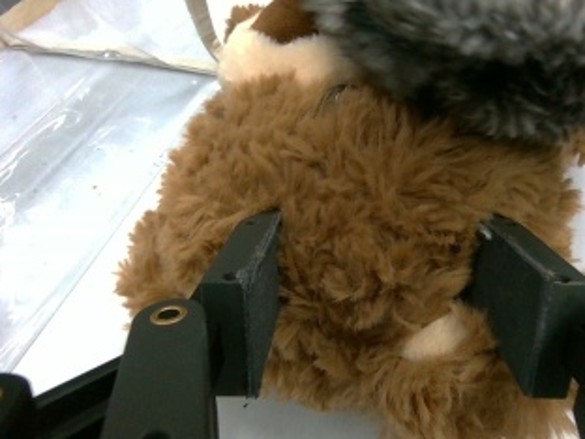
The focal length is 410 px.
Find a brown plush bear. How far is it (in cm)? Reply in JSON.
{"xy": [385, 184], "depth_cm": 9.3}
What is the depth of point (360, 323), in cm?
9.0
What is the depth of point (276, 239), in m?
0.092
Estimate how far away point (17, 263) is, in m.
0.206
